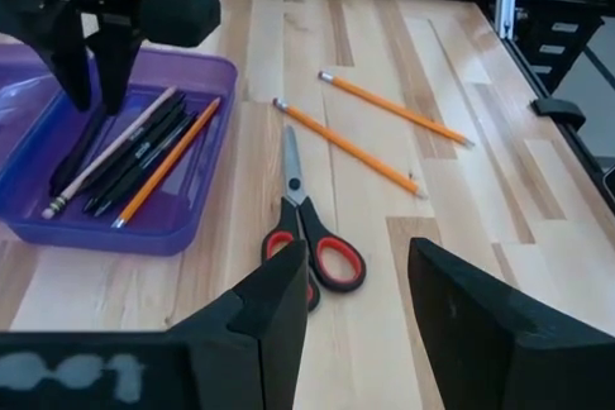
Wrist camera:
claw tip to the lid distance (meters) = 0.447
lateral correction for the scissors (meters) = 0.036 to the left
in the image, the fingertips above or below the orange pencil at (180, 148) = below
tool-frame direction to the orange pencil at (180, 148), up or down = down
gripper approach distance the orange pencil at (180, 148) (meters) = 0.256
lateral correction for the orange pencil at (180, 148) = left
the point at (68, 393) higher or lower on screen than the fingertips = lower
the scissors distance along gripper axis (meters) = 0.226
